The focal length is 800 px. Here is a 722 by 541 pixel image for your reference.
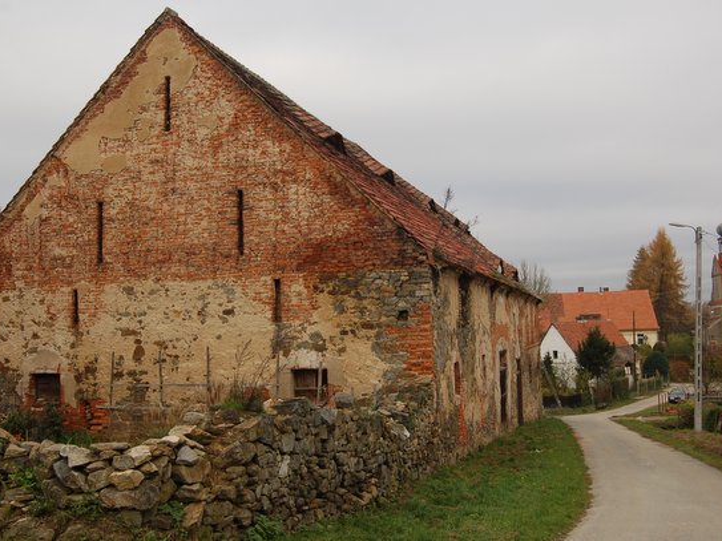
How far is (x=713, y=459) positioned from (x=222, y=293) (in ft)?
39.2

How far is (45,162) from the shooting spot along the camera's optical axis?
1701cm

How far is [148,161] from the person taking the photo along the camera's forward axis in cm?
1638

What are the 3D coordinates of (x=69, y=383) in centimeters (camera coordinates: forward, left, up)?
(1645, 605, -235)

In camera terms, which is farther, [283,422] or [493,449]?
[493,449]

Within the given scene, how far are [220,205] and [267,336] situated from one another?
283cm

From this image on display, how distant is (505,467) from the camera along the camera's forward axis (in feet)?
53.8

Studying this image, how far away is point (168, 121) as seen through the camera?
16287 millimetres

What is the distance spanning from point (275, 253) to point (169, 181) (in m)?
2.79

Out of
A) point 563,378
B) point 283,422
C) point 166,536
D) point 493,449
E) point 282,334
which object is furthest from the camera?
point 563,378

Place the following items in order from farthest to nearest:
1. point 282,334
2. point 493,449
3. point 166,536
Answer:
point 493,449 → point 282,334 → point 166,536

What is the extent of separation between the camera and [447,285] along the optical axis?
630 inches

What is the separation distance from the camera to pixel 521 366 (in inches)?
1067

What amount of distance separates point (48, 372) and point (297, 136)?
723 cm

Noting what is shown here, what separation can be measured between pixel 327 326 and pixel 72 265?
19.2ft

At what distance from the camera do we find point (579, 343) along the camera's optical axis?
188 ft

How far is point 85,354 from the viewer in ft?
53.8

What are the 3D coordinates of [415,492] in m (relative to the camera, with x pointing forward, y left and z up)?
(12.48, -0.85, -3.45)

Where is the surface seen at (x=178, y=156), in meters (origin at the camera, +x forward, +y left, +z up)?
(16.14, 3.70, 2.32)

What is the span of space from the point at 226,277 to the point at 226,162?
7.46ft

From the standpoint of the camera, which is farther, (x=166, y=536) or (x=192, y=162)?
(x=192, y=162)

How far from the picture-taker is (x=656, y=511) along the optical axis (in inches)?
489
